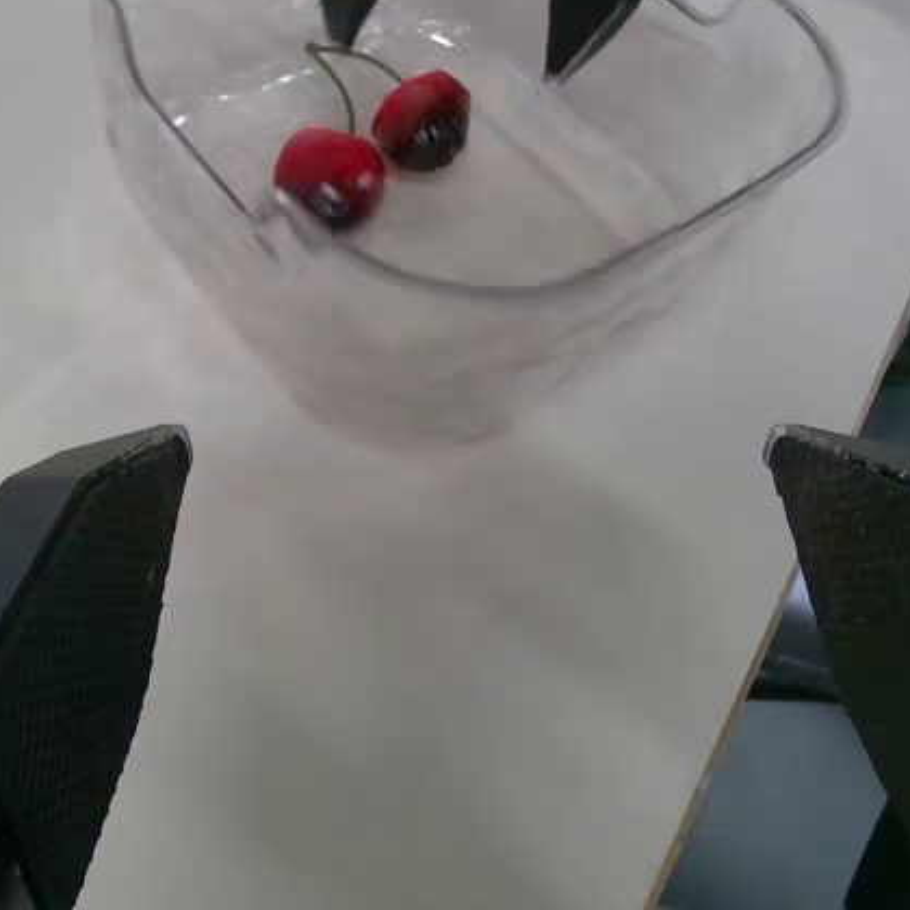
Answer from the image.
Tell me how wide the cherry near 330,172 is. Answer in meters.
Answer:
0.030 m
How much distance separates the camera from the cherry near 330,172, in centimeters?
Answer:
23.2 cm
